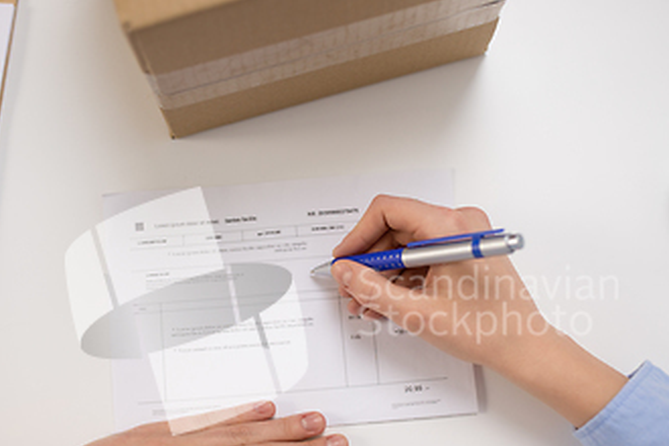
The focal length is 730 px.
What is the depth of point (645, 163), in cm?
49.0
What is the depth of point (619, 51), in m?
0.500
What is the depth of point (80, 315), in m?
0.465
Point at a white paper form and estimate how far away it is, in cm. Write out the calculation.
Location: (288, 317)
Edges: (110, 272), (471, 365)
Size in pixels = sqrt((471 - 110)^2 + (365 - 272)^2) = 373 px
Actual size: about 23.9 cm
Depth = focal length * actual size / size in pixels = 730 * 23.9 / 373 = 46.8 cm
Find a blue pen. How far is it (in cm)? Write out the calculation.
Location: (436, 252)
Edges: (311, 272), (524, 240)
Size in pixels = sqrt((524 - 311)^2 + (272 - 240)^2) = 215 px
Actual size: about 11.7 cm
Depth = focal length * actual size / size in pixels = 730 * 11.7 / 215 = 39.7 cm
